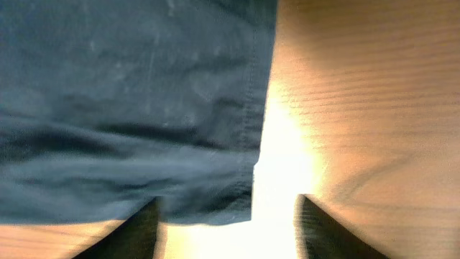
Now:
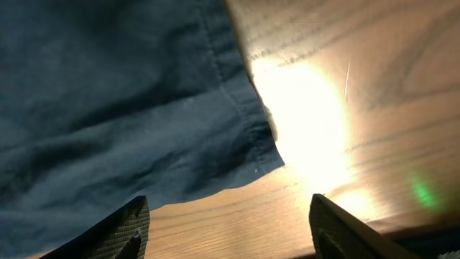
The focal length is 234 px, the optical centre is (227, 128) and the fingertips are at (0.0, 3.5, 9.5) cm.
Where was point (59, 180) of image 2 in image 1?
[57, 164]
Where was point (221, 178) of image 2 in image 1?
[204, 213]
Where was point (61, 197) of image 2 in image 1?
[49, 178]
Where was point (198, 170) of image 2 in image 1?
[183, 201]
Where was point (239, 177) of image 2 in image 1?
[218, 218]
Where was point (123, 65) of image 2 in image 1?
[174, 103]
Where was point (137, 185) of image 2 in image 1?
[126, 195]
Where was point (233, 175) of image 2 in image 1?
[214, 214]
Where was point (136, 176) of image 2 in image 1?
[128, 187]
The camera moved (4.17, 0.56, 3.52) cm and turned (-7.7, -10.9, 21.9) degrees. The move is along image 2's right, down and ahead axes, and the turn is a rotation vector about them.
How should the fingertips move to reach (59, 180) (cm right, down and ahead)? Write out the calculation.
In image 1: (57, 164)
Lens distortion: small
Without the rotation = (57, 164) rotated by (7.7, 10.9, -21.9) degrees = (136, 176)
Shift in x = 136 − 59 = 77 px
Pixels from centre = 136 − 227 = -91 px
Depth = (focal length × move right − pixels from centre × move ahead) ÷ shift = (234 × 4.17 − (-91) × 3.52) ÷ 77 = (975.78 − (-320.32)) ÷ 77 = 1296.1 ÷ 77 = 16.8 cm
Right of the camera ≈ -12.2 cm
Down from the camera ≈ 3.8 cm
Offset = (right, down, depth) − fingertips = (-12.2, 3.8, 16.8) − (0.0, 3.5, 9.5) = (-12.2, 0.3, 7.3) cm
Between the fingers? no
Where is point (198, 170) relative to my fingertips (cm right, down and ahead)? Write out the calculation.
In image 1: (183, 201)
Lens distortion: small
Without the rotation = (183, 201) rotated by (7.7, 10.9, -21.9) degrees = (251, 170)
Shift in x = 251 − 198 = 53 px
Pixels from centre = 251 − 227 = 24 px
Depth = (focal length × move right − pixels from centre × move ahead) ÷ shift = (234 × 4.17 − 24 × 3.52) ÷ 53 = (975.78 − 84.48) ÷ 53 = 891.3 ÷ 53 = 16.8 cm
Right of the camera = (x − centre x) × depth ÷ focal length = (198 − 227) × 16.8 ÷ 234 = -2.1 cm
Down from the camera = (y − centre y) × depth ÷ focal length = (170 − 128) × 16.8 ÷ 234 = 3.0 cm
Offset = (right, down, depth) − fingertips = (-2.1, 3.0, 16.8) − (0.0, 3.5, 9.5) = (-2.1, -0.5, 7.3) cm
Between the fingers? no
